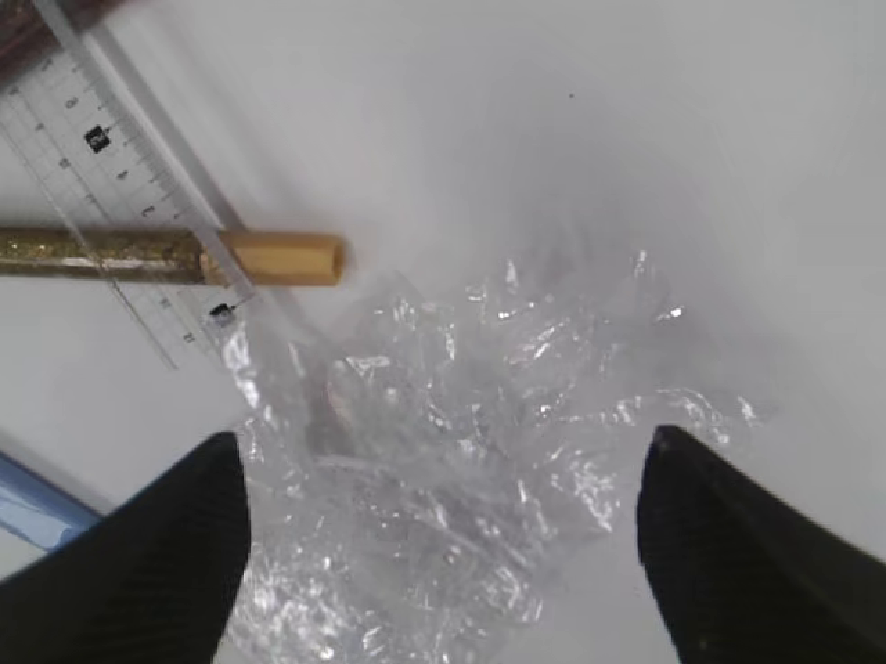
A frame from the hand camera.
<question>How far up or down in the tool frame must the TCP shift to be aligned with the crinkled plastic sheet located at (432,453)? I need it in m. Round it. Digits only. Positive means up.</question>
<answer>-0.04</answer>
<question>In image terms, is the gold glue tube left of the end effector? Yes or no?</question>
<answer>yes</answer>
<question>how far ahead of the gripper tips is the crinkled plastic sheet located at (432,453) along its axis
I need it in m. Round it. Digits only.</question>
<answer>0.06</answer>
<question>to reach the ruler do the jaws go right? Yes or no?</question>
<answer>no</answer>
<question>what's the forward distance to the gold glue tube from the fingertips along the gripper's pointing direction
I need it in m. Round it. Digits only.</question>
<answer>0.06</answer>
